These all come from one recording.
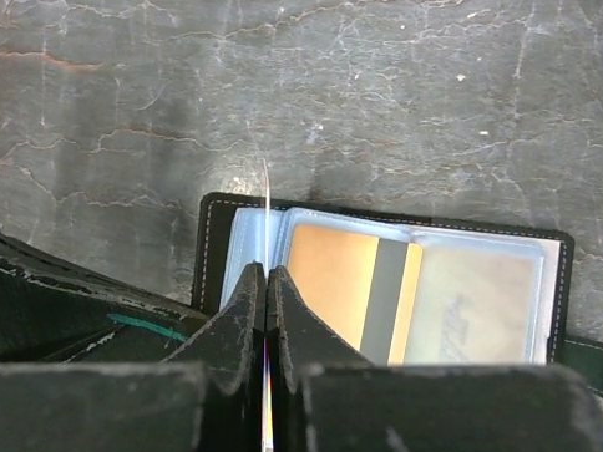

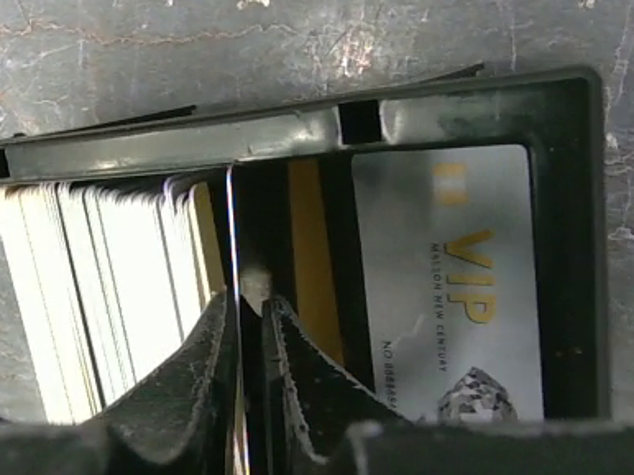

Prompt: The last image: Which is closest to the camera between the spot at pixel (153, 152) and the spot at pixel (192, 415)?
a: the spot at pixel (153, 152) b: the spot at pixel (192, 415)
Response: b

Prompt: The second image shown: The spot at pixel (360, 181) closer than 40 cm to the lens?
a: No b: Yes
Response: b

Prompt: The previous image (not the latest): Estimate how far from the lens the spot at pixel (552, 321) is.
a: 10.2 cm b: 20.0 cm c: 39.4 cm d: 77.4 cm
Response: b

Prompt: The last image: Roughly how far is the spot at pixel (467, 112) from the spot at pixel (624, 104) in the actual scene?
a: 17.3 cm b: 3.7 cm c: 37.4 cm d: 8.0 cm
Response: d

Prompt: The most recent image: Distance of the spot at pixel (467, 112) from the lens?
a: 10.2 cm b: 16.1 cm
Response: a

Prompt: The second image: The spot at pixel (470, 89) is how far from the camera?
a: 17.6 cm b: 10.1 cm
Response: b

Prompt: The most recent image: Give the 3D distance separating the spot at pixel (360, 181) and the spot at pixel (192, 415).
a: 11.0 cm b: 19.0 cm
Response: a

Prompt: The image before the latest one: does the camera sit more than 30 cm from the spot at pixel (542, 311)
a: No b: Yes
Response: a

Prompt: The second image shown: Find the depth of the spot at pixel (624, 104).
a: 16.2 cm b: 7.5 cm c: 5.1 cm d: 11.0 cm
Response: a

